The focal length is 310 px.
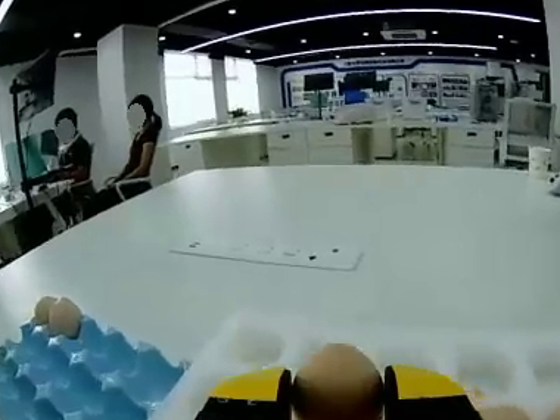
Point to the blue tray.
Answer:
(75, 403)

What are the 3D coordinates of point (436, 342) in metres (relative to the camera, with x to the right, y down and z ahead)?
(0.107, 0.094, 0.183)

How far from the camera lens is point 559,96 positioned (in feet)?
7.13

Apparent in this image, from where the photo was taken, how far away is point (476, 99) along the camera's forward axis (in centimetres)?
256.9

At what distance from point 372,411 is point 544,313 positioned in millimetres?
254

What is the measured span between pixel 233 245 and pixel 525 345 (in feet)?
1.34

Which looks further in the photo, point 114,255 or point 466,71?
point 466,71

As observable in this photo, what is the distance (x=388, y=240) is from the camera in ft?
1.39

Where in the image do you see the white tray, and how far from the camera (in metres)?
(479, 366), 0.152 metres

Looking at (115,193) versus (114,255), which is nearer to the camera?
(114,255)

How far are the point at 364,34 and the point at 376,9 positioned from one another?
138.7 centimetres

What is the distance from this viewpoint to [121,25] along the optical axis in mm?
3453

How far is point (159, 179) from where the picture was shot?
3.90 metres

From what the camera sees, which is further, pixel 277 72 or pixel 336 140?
pixel 277 72

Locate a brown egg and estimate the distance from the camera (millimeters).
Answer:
[338,395], 90 millimeters

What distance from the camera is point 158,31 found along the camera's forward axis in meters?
4.11

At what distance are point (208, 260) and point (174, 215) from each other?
27.4cm

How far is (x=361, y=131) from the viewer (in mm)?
2825

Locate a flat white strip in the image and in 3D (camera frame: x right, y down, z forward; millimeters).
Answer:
[267,254], at (-18, 61, 433)

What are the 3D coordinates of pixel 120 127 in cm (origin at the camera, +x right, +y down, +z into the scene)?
(-233.0, -116.9, 393.4)

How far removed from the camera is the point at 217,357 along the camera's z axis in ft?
0.68
